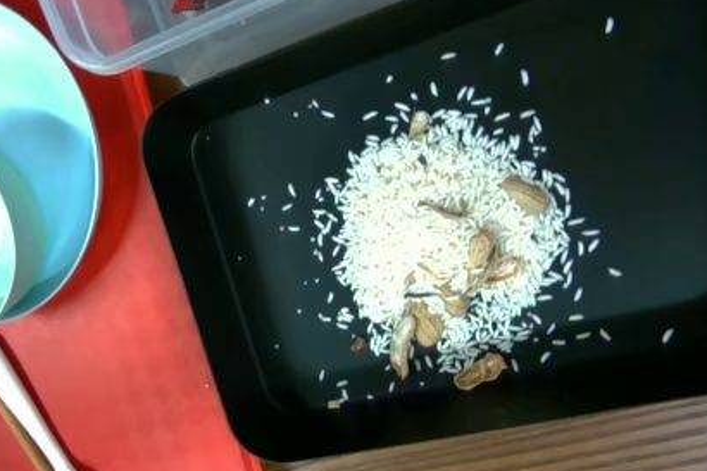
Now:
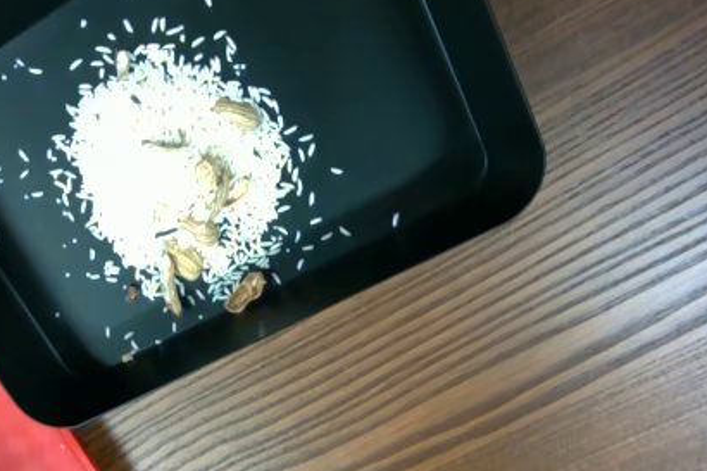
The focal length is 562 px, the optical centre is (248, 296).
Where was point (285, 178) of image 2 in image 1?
[555, 268]
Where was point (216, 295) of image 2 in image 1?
[445, 367]
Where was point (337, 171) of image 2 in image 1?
[614, 273]
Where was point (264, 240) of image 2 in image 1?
[513, 324]
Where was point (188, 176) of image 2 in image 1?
[460, 246]
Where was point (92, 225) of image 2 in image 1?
[339, 269]
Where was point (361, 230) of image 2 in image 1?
[623, 338]
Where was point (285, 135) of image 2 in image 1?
[568, 225]
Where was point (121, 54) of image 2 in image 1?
[419, 114]
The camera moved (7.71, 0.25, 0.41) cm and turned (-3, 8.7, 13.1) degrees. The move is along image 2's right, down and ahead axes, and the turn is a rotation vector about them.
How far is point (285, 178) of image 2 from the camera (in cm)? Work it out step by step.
Same point in image 1: (555, 268)
Lens distortion: small
Corrected for the turn = (555, 268) rotated by (3, -8.7, -13.1) degrees = (438, 186)
Shift in x = 438 - 285 = 153 px
Pixels from centre = 438 - 248 = 190 px
Depth = (focal length * move right - pixels from centre * move ahead) / shift = (562 * 7.71 - 190 * 0.41) / 153 = (4333.02 - 77.9) / 153 = 4255.12 / 153 = 27.8 cm
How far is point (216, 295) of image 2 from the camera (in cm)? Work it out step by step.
Same point in image 1: (445, 367)
Lens distortion: small
Corrected for the turn = (445, 367) rotated by (3, -8.7, -13.1) degrees = (361, 300)
Shift in x = 361 - 216 = 145 px
Pixels from centre = 361 - 248 = 113 px
Depth = (focal length * move right - pixels from centre * move ahead) / shift = (562 * 7.71 - 113 * 0.41) / 145 = (4333.02 - 46.33) / 145 = 4286.69 / 145 = 29.6 cm
